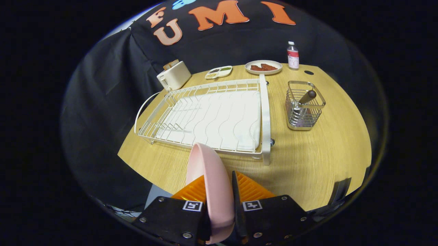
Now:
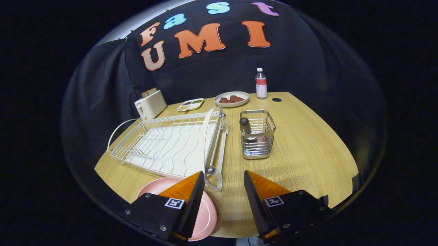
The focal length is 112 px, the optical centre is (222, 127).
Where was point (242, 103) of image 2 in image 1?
[275, 71]
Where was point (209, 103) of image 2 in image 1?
[239, 70]
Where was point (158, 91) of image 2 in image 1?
[181, 62]
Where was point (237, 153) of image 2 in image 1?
[281, 122]
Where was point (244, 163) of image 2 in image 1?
[289, 133]
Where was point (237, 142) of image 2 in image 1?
[280, 111]
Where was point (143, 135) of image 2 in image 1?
[173, 107]
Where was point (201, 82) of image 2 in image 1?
[226, 51]
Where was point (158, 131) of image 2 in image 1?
[191, 100]
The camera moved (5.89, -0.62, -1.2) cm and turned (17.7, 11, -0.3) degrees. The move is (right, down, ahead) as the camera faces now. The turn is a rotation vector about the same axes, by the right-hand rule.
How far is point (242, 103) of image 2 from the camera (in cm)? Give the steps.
In image 1: (275, 71)
Lens distortion: too large to triangulate
Depth ≈ 51.4 cm
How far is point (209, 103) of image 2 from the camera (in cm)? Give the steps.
In image 1: (239, 70)
Lens distortion: too large to triangulate
Depth ≈ 62.9 cm
